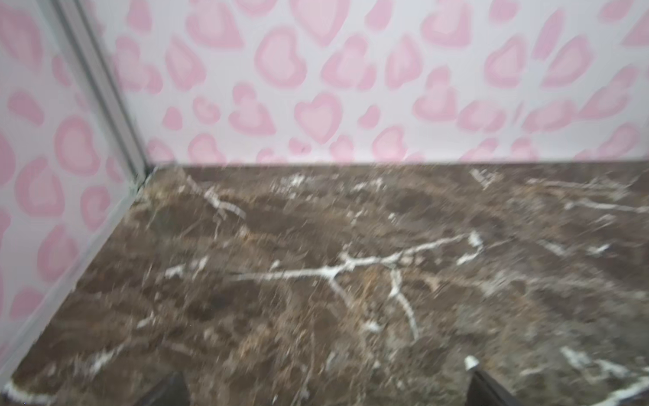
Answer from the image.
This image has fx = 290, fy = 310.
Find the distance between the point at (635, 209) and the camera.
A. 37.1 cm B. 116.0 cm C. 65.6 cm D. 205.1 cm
A
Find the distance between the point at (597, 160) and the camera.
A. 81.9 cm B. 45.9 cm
B
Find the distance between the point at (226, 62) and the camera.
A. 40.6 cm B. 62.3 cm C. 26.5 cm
A
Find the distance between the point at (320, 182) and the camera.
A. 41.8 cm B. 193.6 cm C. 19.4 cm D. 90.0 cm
A
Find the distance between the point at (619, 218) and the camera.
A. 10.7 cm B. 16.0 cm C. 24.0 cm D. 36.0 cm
D
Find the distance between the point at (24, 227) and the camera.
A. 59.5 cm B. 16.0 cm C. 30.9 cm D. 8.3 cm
C
